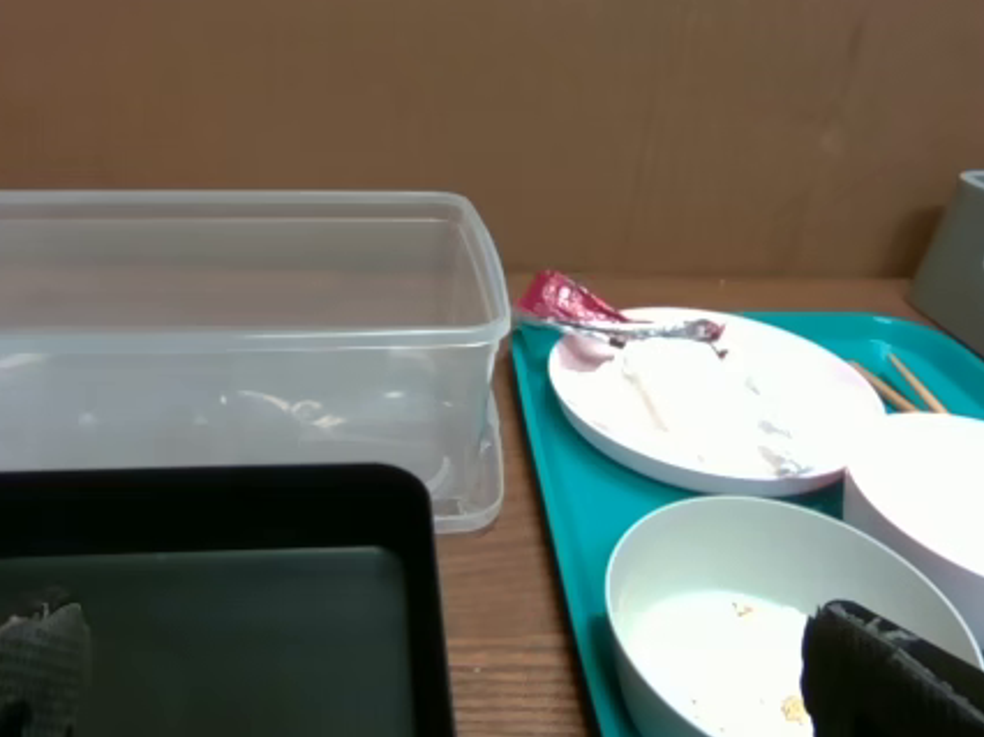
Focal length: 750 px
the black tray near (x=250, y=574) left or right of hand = Left.
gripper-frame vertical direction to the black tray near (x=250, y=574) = Down.
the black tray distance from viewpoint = 32.0 centimetres.
